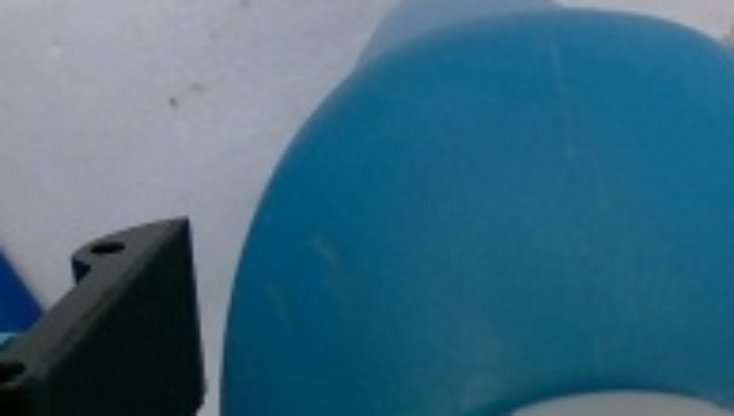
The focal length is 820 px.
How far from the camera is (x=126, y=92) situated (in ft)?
0.72

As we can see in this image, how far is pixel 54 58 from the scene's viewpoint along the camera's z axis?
22.0cm

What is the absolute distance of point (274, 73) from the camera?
0.709 feet

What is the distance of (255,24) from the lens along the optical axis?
0.21 metres

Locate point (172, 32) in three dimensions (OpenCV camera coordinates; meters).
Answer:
(-0.049, -0.044, 0.216)

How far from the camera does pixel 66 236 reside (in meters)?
0.23

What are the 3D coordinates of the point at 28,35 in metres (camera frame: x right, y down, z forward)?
(-0.086, -0.044, 0.219)

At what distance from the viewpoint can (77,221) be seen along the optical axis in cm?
22.9

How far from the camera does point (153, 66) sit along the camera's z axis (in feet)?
0.72

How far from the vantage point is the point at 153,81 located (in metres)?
0.22

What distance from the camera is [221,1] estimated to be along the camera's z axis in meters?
0.21
